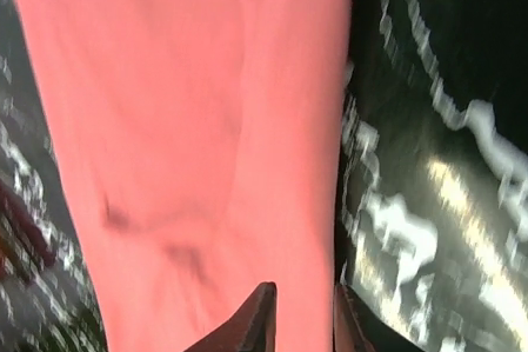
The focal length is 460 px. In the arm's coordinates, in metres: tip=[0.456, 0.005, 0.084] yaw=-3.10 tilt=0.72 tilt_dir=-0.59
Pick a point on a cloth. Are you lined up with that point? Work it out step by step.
Cloth: at (188, 64)
Where the gripper would land if it went straight down: (399, 216)
Offset right in the picture ~ -0.119 m
Offset up in the picture ~ 0.056 m
Picture right, in the arm's axes = (cos(yaw), sin(yaw)) = (cos(-3.10), sin(-3.10)) = (-0.999, -0.042)
Picture up, in the arm's axes = (-sin(yaw), cos(yaw)) = (0.042, -0.999)
Move = offset right * picture right + offset up * picture up = -0.119 * (-0.999, -0.042) + 0.056 * (0.042, -0.999) = (0.121, -0.051) m
Target = tip + move = (0.456, 0.005) + (0.121, -0.051) = (0.577, -0.046) m
Distance to move = sqrt(0.121**2 + (-0.051)**2) = 0.131 m
Lined up (within 0.02 m)? 0.131 >= 0.02, so no
